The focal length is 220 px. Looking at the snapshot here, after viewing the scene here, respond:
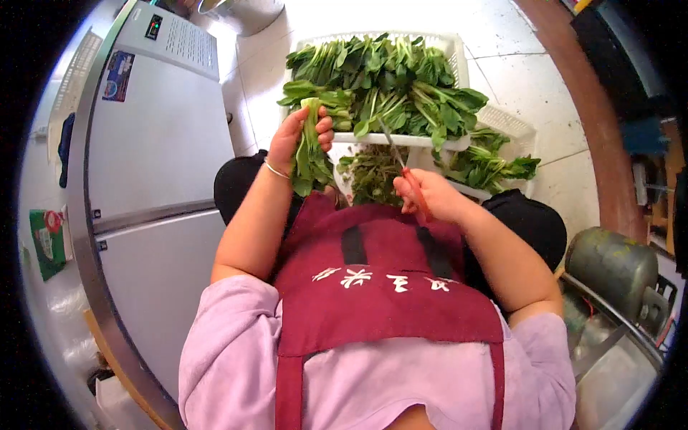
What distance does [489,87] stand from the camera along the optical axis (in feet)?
2.140

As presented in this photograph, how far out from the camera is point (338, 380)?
139 mm

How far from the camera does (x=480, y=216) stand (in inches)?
10.82

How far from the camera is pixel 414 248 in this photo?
35.5 centimetres

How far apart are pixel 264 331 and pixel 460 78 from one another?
57.5cm

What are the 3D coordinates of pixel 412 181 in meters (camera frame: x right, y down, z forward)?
(0.078, -0.059, 0.294)

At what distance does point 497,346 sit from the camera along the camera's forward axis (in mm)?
160

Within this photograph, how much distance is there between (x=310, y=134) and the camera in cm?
29.8

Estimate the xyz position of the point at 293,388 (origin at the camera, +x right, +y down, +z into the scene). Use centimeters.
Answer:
(-4.6, 12.0, 12.4)

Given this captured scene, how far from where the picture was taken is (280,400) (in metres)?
0.114

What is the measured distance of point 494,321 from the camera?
18.4cm

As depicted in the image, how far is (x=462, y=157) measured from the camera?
0.696 metres

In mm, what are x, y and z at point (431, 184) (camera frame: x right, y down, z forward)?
(107, -56, 298)
